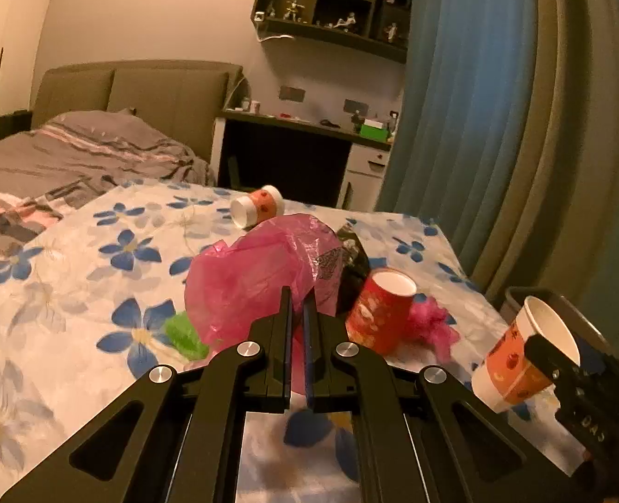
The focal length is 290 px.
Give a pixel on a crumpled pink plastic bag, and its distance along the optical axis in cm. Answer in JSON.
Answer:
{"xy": [255, 273], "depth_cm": 12.3}

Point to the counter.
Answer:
(47,301)

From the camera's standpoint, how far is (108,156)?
3.765ft

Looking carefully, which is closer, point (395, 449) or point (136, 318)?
point (395, 449)

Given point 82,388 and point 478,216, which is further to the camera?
point 478,216

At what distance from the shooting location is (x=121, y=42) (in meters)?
1.37

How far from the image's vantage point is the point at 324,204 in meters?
1.66

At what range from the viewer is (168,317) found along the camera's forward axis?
27.9 centimetres

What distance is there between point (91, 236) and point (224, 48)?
1.85 m

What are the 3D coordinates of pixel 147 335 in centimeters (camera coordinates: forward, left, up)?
(24.7, 16.4, -9.0)

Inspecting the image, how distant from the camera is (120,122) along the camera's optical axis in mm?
1315

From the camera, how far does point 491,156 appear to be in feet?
2.06

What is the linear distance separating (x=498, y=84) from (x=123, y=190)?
1.04 m

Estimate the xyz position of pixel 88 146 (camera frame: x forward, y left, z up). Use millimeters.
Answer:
(1145, 1245, 562)

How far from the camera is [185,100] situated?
1.48 meters

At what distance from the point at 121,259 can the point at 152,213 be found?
0.17 meters

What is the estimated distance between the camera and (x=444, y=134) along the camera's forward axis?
90.5cm

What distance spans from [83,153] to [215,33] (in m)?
1.23

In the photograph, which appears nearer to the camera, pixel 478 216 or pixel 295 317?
pixel 295 317
